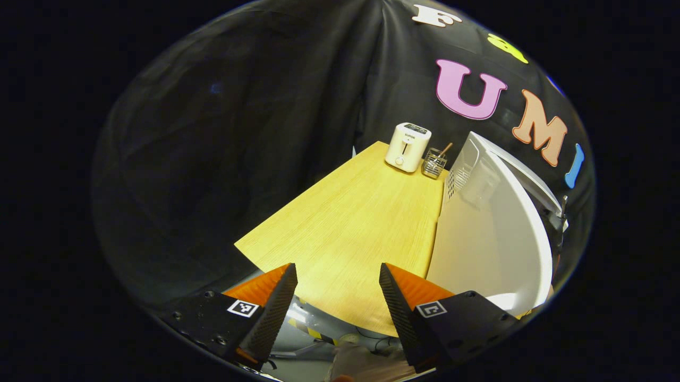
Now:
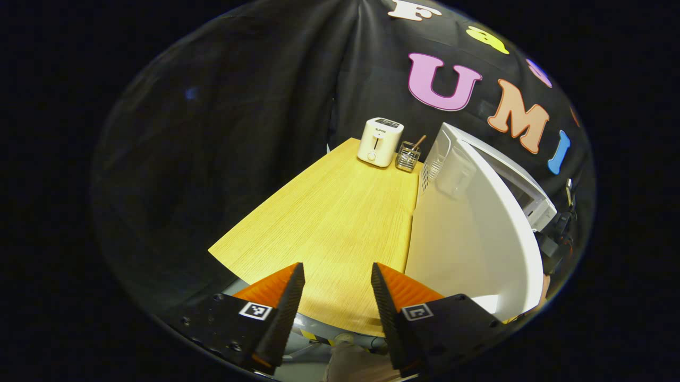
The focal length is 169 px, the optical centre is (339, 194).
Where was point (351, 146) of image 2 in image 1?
[379, 150]
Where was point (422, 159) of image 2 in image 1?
[447, 167]
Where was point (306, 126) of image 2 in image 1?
[335, 127]
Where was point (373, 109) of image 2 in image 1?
[400, 113]
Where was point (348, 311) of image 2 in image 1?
[370, 310]
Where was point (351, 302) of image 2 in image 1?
[374, 301]
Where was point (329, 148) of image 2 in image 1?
[356, 151]
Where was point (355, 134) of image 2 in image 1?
[383, 138]
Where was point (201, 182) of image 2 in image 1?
[228, 176]
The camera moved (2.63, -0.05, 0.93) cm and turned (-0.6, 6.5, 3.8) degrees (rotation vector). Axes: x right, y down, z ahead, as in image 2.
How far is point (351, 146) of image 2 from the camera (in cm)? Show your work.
Same point in image 1: (379, 150)
Lens distortion: too large to triangulate
Depth ≈ 74.2 cm
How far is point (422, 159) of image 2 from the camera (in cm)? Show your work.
Same point in image 1: (447, 167)
Lens distortion: too large to triangulate
Depth ≈ 75.2 cm
